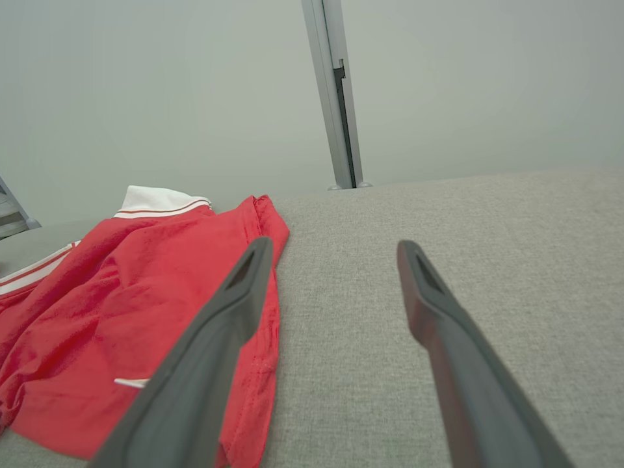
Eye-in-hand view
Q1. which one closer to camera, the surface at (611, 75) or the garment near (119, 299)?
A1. the garment near (119, 299)

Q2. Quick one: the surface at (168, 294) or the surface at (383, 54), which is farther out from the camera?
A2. the surface at (383, 54)

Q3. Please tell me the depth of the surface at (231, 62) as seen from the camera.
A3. 25 inches

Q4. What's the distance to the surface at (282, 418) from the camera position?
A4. 7 inches

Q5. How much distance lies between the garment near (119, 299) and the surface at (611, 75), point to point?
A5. 30 inches

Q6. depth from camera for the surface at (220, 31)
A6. 24 inches

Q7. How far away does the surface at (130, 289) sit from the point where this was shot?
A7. 10 inches

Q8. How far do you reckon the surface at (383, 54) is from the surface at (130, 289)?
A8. 21 inches

